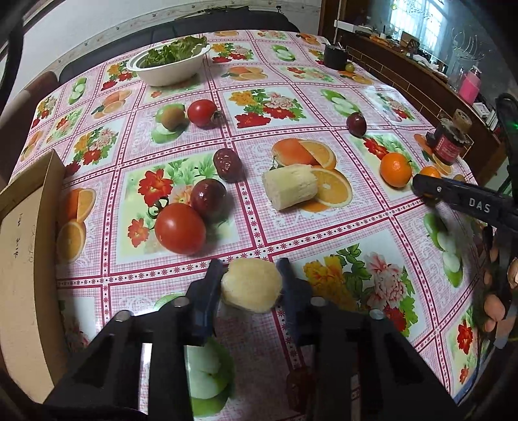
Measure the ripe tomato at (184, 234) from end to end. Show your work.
Physical size: about 3.5 cm
Edge pixels: (160, 210), (200, 249)
Size in pixels = sqrt((200 - 160)^2 + (249 - 210)^2) = 56 px
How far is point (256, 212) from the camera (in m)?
0.149
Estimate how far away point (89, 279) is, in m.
0.115
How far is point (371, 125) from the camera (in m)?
0.220
